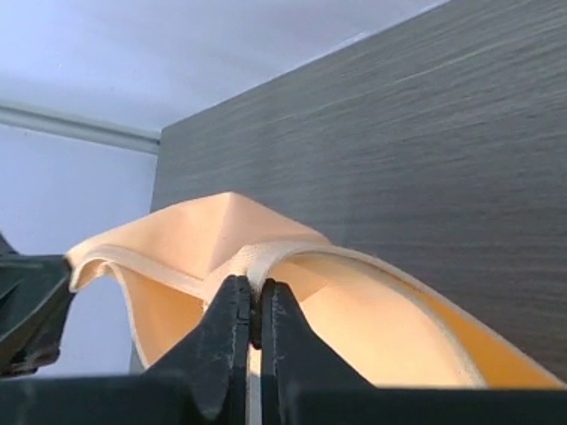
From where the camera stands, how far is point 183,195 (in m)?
0.707

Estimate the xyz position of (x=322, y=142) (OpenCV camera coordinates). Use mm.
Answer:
(29, -53, 450)

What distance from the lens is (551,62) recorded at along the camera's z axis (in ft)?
0.922

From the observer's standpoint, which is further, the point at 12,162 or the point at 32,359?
the point at 12,162

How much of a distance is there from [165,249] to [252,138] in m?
0.337

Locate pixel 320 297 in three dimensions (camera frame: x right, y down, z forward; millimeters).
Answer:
(13, 29, 200)

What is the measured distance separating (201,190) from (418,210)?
0.358 metres

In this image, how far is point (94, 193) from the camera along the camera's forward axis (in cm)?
84.6

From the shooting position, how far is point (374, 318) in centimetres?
19.0

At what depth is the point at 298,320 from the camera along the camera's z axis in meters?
0.109

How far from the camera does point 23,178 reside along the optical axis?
0.799 m

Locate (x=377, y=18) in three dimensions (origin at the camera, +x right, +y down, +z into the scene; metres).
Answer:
(0.062, -0.128, 0.391)

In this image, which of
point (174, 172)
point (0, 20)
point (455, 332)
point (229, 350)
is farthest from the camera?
point (174, 172)

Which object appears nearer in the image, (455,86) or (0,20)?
(455,86)

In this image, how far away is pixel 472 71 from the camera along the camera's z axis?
326mm

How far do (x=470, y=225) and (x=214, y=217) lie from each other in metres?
0.153

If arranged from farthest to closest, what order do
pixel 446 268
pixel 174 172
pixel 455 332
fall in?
pixel 174 172
pixel 446 268
pixel 455 332

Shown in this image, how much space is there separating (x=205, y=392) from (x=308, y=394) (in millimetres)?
43

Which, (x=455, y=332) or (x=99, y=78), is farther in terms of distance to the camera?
(x=99, y=78)

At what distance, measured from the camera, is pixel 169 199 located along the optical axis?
0.750 metres

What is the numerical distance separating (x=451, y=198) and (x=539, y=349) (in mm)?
96

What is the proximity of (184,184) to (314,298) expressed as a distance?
0.526 metres

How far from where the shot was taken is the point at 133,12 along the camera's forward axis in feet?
1.389
